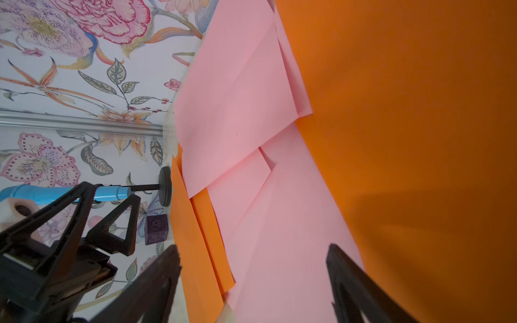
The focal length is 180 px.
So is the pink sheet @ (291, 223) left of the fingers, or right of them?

right

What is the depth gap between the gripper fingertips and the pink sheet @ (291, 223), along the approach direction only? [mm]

42 millimetres

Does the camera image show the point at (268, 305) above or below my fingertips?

below

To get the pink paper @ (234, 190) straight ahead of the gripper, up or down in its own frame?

down

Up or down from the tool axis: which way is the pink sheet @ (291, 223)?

down

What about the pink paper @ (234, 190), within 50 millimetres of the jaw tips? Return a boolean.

false

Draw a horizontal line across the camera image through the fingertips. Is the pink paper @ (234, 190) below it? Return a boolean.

false

